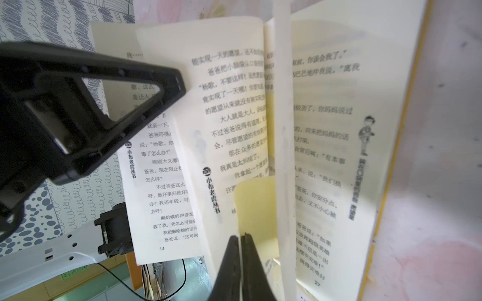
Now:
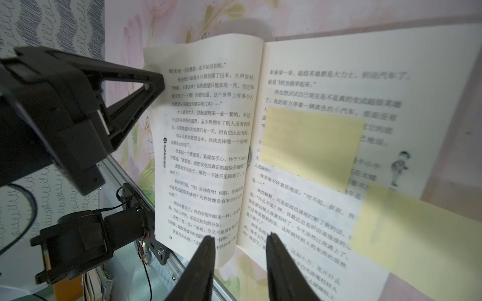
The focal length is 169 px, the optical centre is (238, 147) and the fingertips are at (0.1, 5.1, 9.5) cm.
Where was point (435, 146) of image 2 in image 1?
[397, 104]
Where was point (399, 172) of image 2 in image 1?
[366, 139]
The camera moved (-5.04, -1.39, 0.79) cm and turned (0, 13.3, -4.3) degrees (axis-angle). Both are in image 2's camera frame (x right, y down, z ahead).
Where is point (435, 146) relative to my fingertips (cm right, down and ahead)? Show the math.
In image 1: (397, 104)
Lens distortion: small
With the camera's turn undone = (397, 104) rotated by (0, -13.3, 4.3) degrees = (338, 120)
Disparity in x = 338 - 435 = -97 px
Pixels from centre = 338 - 238 = 100 px
Depth = (focal length · move right - pixels from centre · move ahead) / disparity = (169 · (-5.04) - 100 · 0.79) / (-97) = (-851.76 - 79) / (-97) = -930.76 / (-97) = 9.6 cm
Right of the camera = (x - centre x) · depth / focal length = (435 - 238) · 9.6 / 169 = 11.2 cm
Down from the camera = (y - centre y) · depth / focal length = (146 - 147) · 9.6 / 169 = -0.1 cm
Offset = (right, down, depth) - fingertips = (11.2, -0.1, 9.6) - (0.1, 5.1, 9.5) = (11.1, -5.2, 0.1) cm
Between the fingers? no
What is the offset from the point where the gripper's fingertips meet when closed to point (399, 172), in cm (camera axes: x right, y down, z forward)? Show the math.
In image 1: (366, 139)
Lens distortion: small
With the camera's turn undone = (366, 139) rotated by (0, -13.3, 4.3) degrees = (313, 147)
Disparity in x = 313 - 399 = -86 px
Pixels from centre = 313 - 238 = 75 px
Depth = (focal length · move right - pixels from centre · move ahead) / disparity = (169 · (-5.04) - 75 · 0.79) / (-86) = (-851.76 - 59.25) / (-86) = -911.01 / (-86) = 10.6 cm
Right of the camera ≈ 10.1 cm
Down from the camera ≈ 1.4 cm
Offset = (right, down, depth) - fingertips = (10.1, 1.4, 10.6) - (0.1, 5.1, 9.5) = (10.0, -3.7, 1.1) cm
Between the fingers? no
